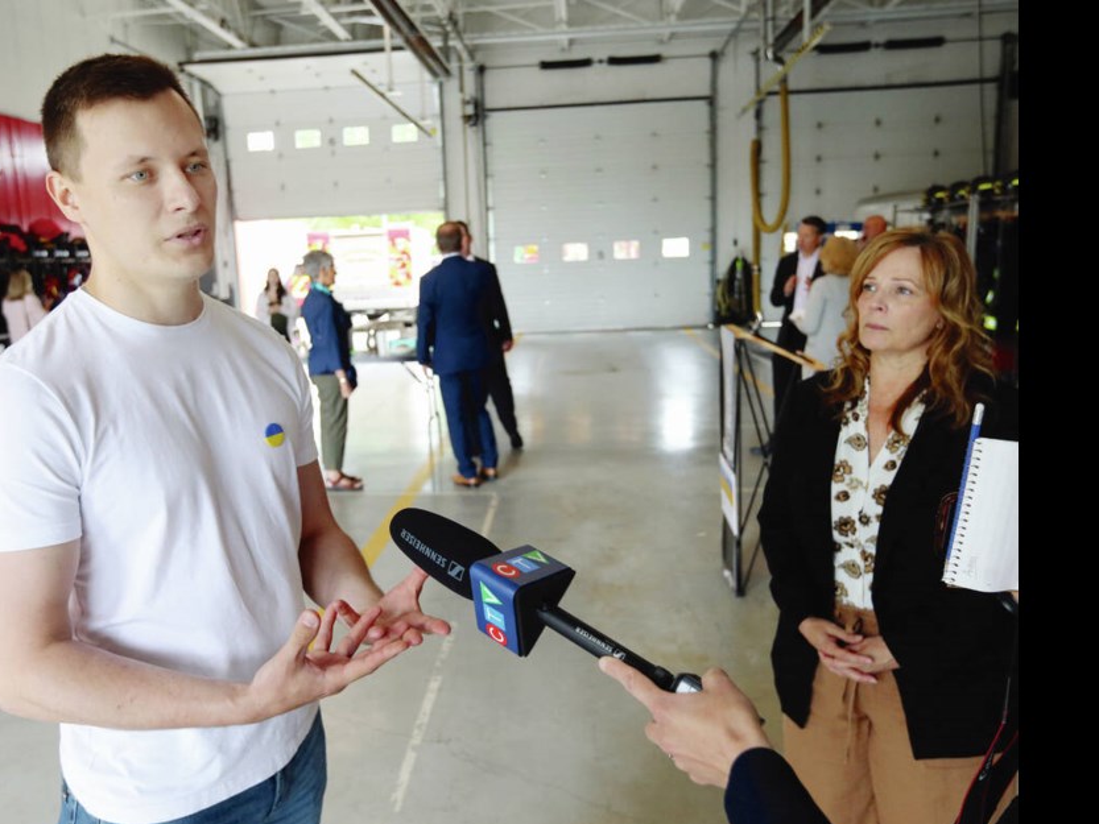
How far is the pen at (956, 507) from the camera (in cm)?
153.6
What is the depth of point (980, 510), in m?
1.48
